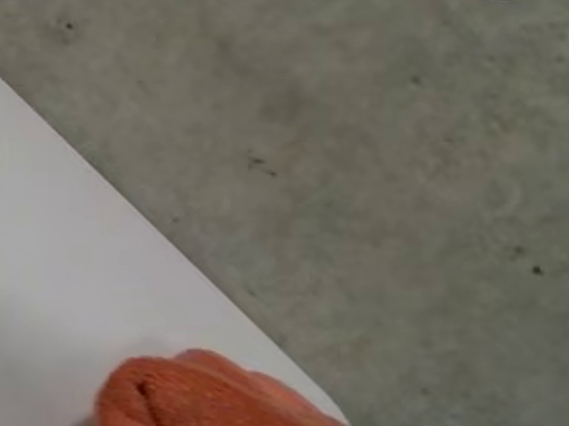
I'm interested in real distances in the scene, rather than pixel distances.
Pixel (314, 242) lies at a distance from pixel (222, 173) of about 10 centimeters.
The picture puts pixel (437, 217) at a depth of 67 centimeters.
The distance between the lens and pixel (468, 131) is 66 centimeters.
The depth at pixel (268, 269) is 69 centimeters.
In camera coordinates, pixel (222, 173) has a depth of 67 centimeters.
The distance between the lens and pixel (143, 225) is 67 centimeters.
